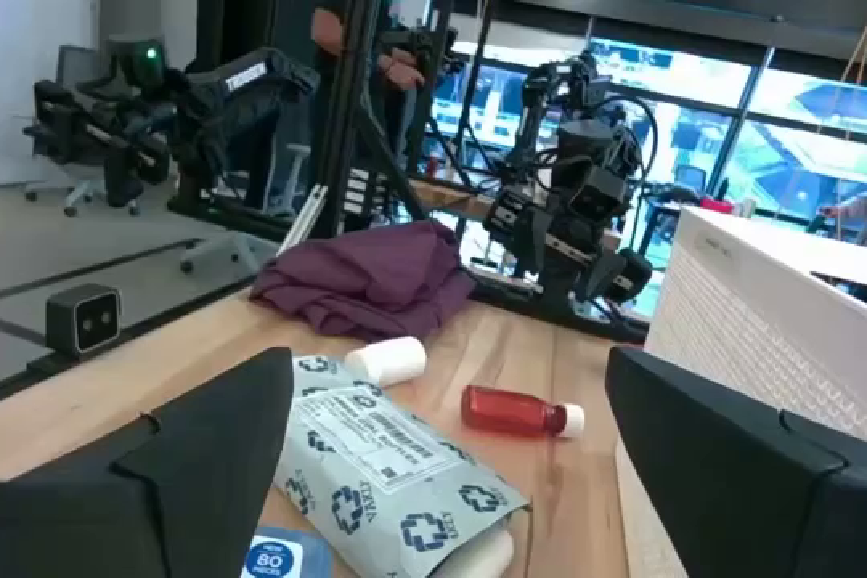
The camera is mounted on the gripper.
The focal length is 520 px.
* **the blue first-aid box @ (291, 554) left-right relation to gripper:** Left.
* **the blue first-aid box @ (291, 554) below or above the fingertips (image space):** Below.
